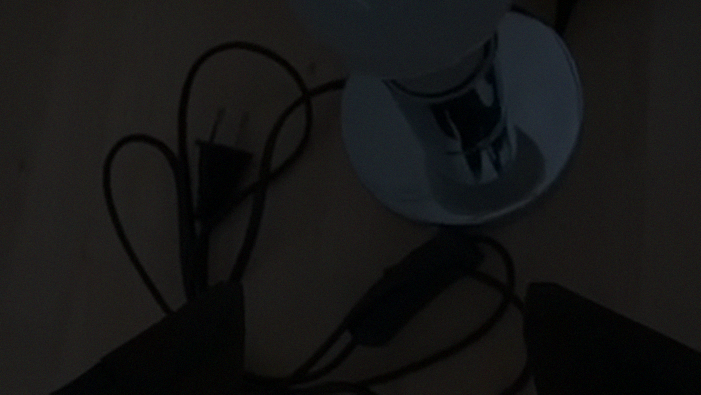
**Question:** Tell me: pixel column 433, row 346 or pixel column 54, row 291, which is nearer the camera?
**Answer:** Pixel column 433, row 346.

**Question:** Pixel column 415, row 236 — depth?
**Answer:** 28.9cm.

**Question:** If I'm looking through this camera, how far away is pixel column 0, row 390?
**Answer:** 31.4cm.

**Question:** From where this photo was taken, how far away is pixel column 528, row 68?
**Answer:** 27.9cm.

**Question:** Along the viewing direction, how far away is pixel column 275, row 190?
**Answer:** 31.0cm.

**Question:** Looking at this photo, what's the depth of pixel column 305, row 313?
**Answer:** 29.1cm.

